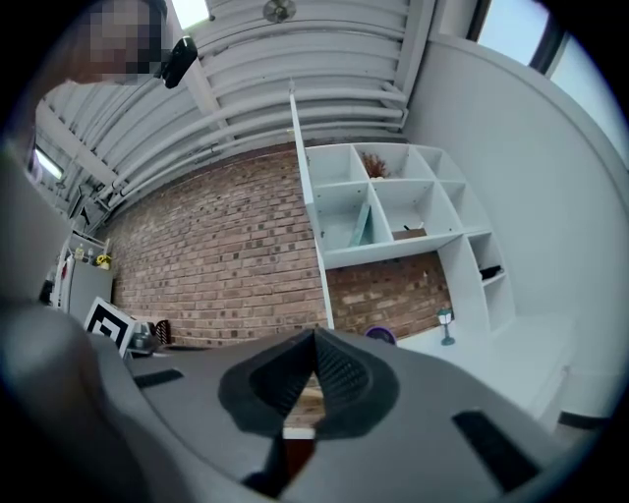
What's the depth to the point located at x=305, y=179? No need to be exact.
Around 25 centimetres.

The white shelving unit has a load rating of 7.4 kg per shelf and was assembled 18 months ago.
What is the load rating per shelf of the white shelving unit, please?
The load rating is 7.4 kg per shelf.

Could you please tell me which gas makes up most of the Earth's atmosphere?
Nitrogen makes up most of the Earth's atmosphere.

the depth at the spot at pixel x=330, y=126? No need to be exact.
Depth: 112 centimetres.

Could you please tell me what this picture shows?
It is a fisheye view from a gripper-mounted camera, showing a room with a brick wall, a white shelving unit and a white beamed ceiling.

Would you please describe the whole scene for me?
A wide-angle camera looks past a dark gripper into a room with a brick wall and a white ceiling with exposed beams and pipes. A white shelving unit with a few items on it stands to the right, beside a plain white wall with windows above. A person whose face is blurred is partly visible at the upper left.

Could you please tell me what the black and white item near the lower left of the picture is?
It is a square panel with a bold black and white marker pattern.

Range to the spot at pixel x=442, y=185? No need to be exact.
The camera is 65 centimetres from the spot at pixel x=442, y=185.

